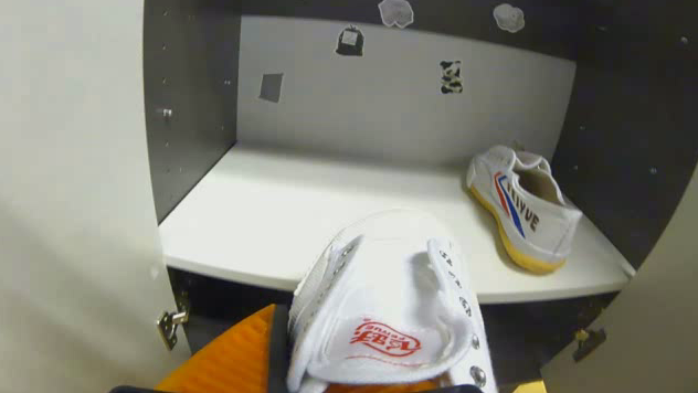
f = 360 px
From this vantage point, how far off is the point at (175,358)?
around 0.320 m
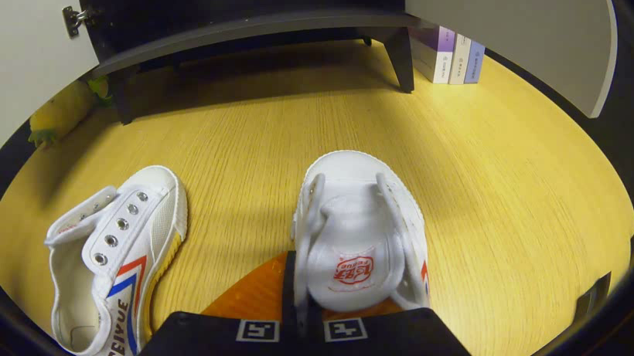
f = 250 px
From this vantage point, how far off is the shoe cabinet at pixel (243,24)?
around 0.247 m
